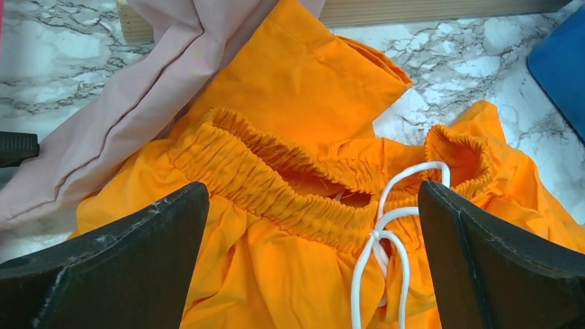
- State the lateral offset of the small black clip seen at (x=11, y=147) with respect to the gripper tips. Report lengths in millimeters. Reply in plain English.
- To be in line with the small black clip seen at (x=11, y=147), the fingertips should slide 186 millimeters to the left.
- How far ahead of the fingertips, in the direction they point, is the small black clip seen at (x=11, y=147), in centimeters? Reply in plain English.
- Depth-wise, along the approach, the small black clip seen at (x=11, y=147) lies in front of the fingers by 6.6 centimeters.
